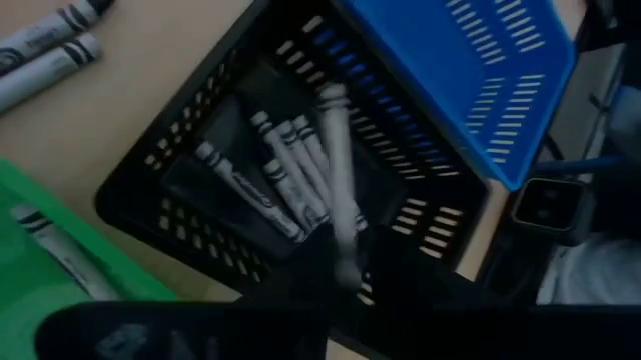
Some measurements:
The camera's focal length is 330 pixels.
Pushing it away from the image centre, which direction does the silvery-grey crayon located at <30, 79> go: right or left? Left.
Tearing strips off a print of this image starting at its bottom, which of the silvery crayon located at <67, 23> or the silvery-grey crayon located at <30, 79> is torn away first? The silvery-grey crayon.
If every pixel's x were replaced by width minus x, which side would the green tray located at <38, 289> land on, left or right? Right.
